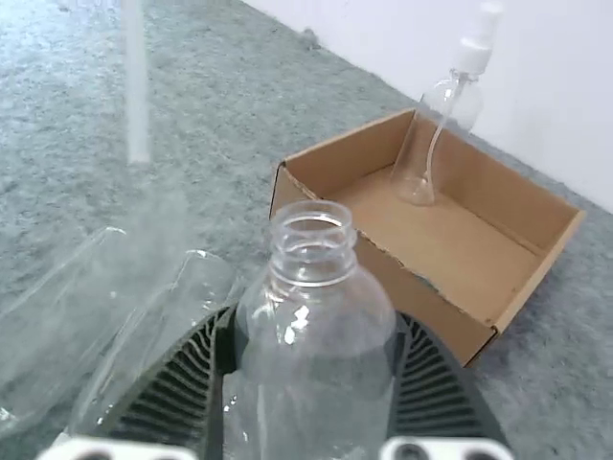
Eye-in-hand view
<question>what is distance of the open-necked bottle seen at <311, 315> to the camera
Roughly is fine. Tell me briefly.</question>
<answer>Around 4 in.</answer>
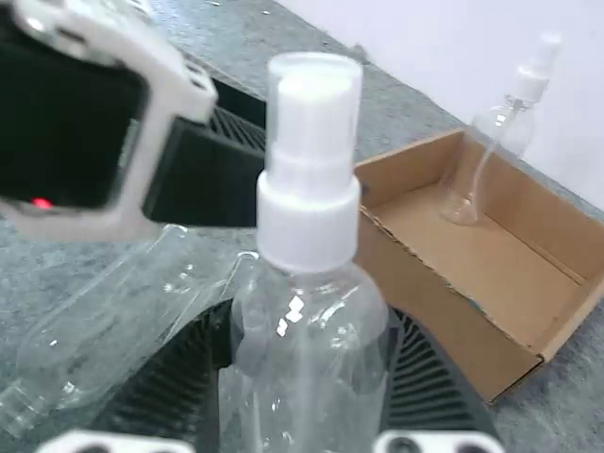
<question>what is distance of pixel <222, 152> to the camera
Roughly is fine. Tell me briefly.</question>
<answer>Around 4 in.</answer>
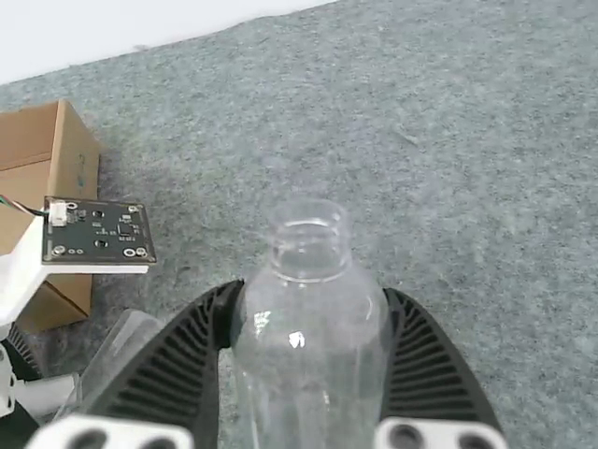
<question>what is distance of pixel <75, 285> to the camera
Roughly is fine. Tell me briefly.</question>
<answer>Around 10 in.</answer>
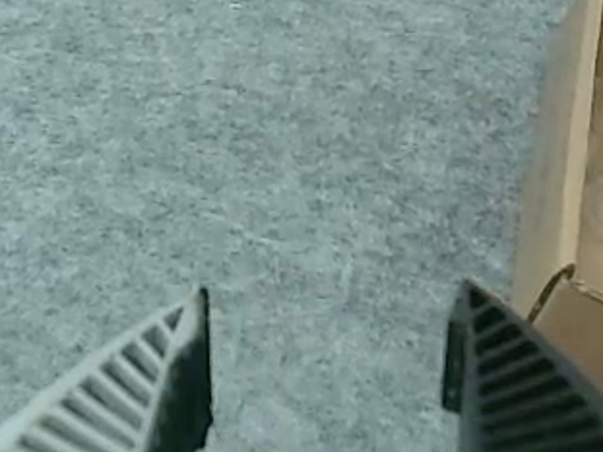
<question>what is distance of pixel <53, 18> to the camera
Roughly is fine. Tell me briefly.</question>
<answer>Around 14 in.</answer>
